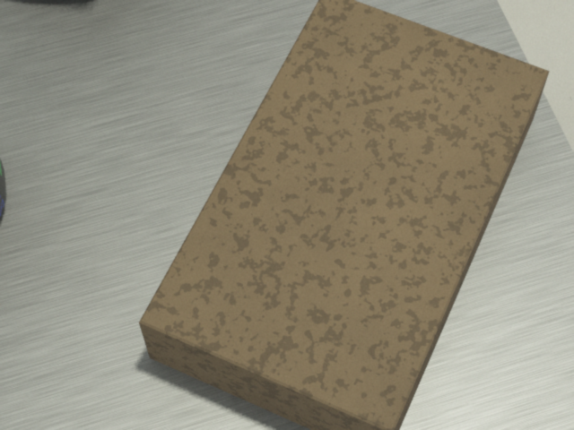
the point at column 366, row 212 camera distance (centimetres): 43.3
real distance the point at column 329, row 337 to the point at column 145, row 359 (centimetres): 7.8
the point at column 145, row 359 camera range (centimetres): 44.6
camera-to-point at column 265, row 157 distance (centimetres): 44.4
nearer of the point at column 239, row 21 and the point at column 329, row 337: point at column 329, row 337
